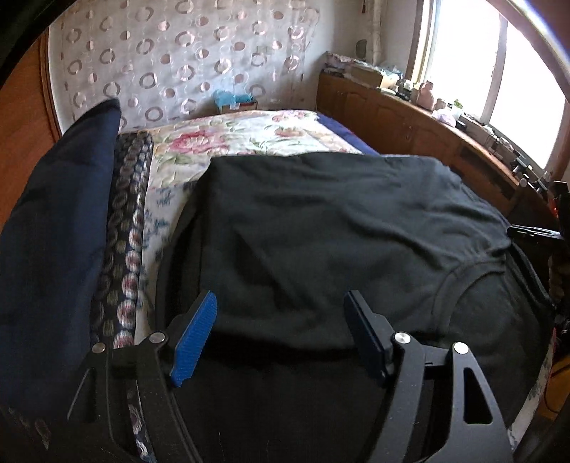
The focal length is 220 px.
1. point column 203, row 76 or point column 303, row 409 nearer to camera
Point column 303, row 409
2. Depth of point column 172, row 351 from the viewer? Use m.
0.065 meters
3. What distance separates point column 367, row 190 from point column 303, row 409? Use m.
0.226 meters
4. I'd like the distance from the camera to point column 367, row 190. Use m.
0.238 meters
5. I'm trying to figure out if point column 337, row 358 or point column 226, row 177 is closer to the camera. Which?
Point column 337, row 358
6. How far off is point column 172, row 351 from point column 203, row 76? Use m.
1.858 meters
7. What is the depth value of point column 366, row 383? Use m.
0.108 meters
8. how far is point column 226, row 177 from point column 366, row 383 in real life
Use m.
0.216 meters
